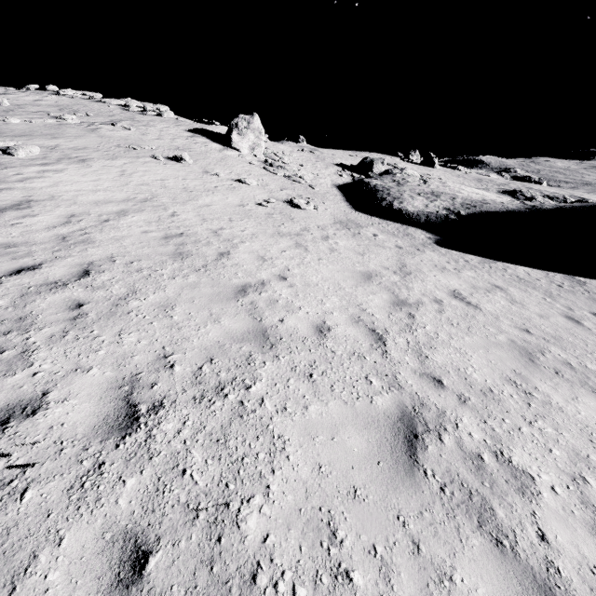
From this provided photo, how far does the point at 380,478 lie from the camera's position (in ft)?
9.59

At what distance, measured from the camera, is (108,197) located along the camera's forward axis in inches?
447

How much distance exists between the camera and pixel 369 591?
2123 mm

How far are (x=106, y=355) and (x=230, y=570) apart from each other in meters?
3.00

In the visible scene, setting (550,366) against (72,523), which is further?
(550,366)

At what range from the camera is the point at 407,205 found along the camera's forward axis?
19.2 metres

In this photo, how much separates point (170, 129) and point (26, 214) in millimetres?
21024

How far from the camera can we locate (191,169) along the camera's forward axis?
701 inches

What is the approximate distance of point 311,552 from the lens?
229 cm

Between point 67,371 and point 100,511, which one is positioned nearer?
point 100,511

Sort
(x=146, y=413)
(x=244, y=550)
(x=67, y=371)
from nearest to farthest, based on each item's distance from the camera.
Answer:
(x=244, y=550) < (x=146, y=413) < (x=67, y=371)

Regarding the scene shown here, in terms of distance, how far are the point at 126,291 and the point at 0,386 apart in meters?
2.53

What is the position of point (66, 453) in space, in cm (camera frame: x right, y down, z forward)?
(-211, 142, 272)

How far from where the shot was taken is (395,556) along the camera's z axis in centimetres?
234

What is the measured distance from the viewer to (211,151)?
2298 cm

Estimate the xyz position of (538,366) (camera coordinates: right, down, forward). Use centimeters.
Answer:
(448, 127, 555)

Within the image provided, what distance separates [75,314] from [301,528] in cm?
449

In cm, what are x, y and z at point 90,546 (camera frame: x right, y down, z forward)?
(-149, 179, 215)

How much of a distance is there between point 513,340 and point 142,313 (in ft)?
24.4

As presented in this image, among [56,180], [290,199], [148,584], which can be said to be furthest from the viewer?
[290,199]

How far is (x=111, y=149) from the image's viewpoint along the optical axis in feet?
58.0

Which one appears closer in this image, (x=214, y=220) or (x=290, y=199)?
(x=214, y=220)

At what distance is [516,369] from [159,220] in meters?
10.6
